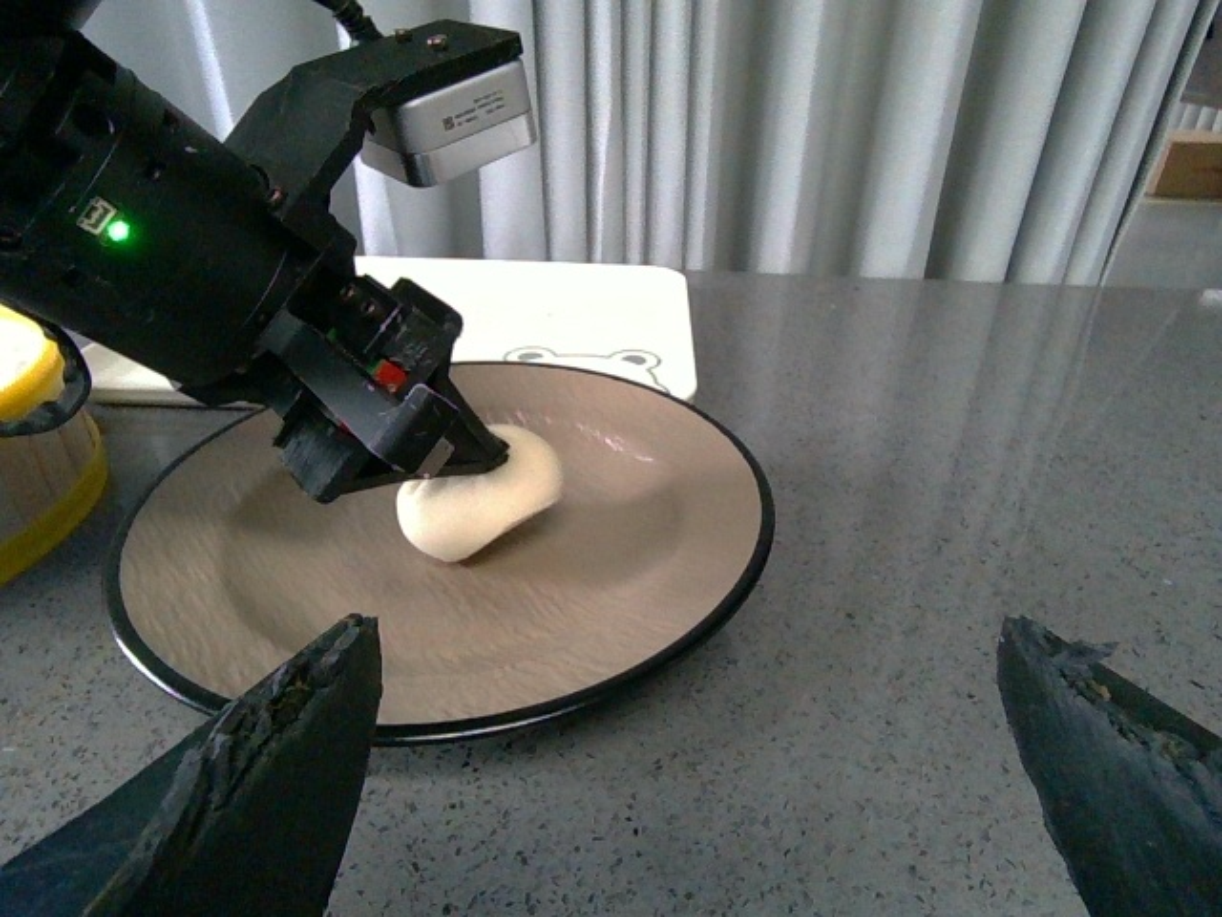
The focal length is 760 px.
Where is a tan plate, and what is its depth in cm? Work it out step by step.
Position in the image: (235, 568)
Opposite edges: (117, 636), (762, 479)
Span in the image = √((762 − 117)² + (636 − 479)²) = 664 px
Actual span ≈ 20.8 cm
Depth = focal length × actual span / span in the image = 760 × 20.8 / 664 = 23.8 cm
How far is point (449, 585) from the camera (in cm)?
27.3
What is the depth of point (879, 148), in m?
0.653
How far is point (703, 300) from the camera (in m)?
0.625
